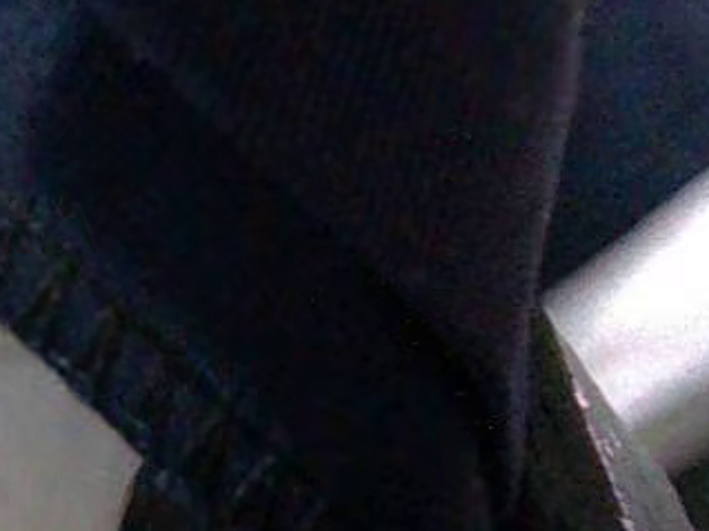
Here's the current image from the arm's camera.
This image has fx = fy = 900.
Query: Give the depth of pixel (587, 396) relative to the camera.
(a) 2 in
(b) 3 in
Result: (b) 3 in
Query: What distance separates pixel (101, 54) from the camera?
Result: 2 in
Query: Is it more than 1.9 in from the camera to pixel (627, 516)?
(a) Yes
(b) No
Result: (a) Yes
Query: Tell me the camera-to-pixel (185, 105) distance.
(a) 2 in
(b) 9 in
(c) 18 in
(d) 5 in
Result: (a) 2 in
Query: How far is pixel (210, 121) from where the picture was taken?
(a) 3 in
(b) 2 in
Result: (b) 2 in
